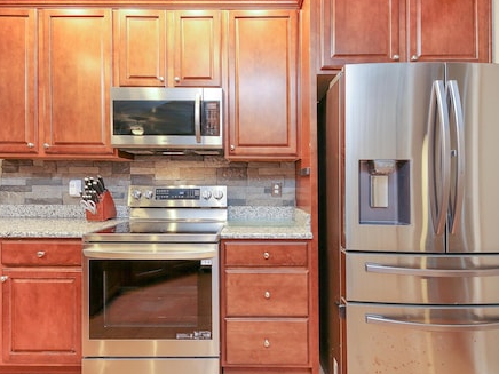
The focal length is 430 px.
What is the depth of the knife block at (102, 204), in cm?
286.5
